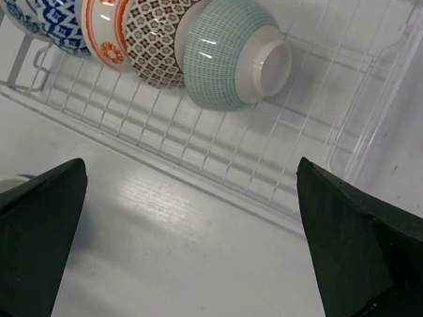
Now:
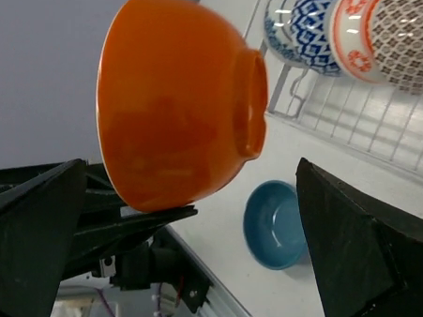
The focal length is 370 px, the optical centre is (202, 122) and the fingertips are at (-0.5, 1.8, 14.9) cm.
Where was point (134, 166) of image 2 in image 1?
out of view
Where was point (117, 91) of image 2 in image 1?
out of view
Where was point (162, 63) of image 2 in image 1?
out of view
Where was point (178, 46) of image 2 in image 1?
out of view
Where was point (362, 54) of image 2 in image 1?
[115, 47]
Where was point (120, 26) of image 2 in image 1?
out of view
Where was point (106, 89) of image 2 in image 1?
out of view
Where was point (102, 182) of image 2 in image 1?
out of view
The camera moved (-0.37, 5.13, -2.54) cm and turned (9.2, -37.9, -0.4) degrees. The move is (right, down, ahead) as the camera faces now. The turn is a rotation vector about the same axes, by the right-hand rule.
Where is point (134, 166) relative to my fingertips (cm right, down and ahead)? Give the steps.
In image 1: out of view, so can't triangulate
Depth by eye ≈ 15.7 cm
Right of the camera = (x - centre x) · depth / focal length = (134 - 202) · 15.7 / 370 = -2.9 cm
Down from the camera = (y - centre y) · depth / focal length = (166 - 122) · 15.7 / 370 = 1.9 cm
From the fingertips = (right, down, depth) - fingertips = (-2.9, 1.9, 15.7) - (-0.5, 1.8, 14.9) = (-2.4, 0.1, 0.8) cm
Between the fingers? maybe
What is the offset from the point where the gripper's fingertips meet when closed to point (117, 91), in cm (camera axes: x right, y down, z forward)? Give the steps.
In image 1: out of view, so can't triangulate
Depth by eye ≈ 14.9 cm
Right of the camera = (x - centre x) · depth / focal length = (117 - 202) · 14.9 / 370 = -3.4 cm
Down from the camera = (y - centre y) · depth / focal length = (91 - 122) · 14.9 / 370 = -1.2 cm
From the fingertips = (right, down, depth) - fingertips = (-3.4, -1.2, 14.9) - (-0.5, 1.8, 14.9) = (-2.9, -3.0, 0.0) cm
Between the fingers? no
